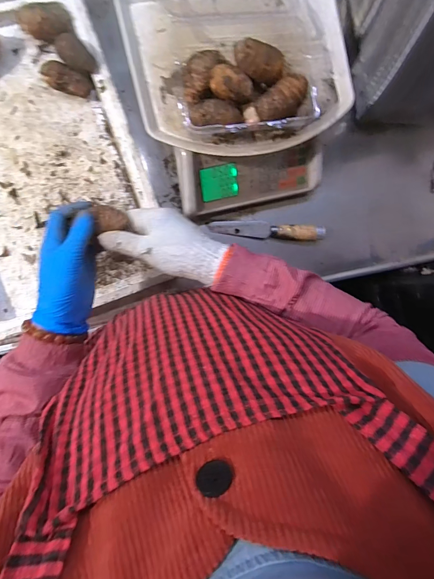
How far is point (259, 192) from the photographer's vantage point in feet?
1.789

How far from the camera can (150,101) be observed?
0.429m

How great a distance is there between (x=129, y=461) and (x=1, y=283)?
417 mm

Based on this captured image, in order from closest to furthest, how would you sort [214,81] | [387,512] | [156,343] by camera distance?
[387,512]
[156,343]
[214,81]

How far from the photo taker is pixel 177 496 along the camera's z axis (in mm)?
184

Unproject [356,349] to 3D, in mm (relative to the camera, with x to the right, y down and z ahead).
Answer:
(113, 49, 267)

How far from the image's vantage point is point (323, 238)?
1.952 ft

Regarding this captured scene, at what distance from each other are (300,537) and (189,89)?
448 millimetres

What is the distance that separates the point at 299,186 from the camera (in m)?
0.561

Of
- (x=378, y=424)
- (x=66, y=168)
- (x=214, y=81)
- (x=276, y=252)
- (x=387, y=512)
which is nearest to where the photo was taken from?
(x=387, y=512)

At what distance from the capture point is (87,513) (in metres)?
0.188

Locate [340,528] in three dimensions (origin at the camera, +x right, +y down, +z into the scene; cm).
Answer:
(5.7, 11.1, 15.2)

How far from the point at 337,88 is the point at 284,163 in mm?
124

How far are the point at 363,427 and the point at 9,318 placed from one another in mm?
494

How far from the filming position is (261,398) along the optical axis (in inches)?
8.31

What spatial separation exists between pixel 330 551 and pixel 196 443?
0.084 m

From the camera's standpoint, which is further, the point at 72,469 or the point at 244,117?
the point at 244,117

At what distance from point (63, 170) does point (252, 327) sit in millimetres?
412

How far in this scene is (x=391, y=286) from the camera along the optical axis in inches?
23.77

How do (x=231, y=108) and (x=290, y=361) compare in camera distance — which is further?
(x=231, y=108)

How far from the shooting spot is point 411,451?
0.594ft

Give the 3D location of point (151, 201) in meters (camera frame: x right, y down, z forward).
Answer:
(-0.100, -0.135, 0.500)

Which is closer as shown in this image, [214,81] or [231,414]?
[231,414]
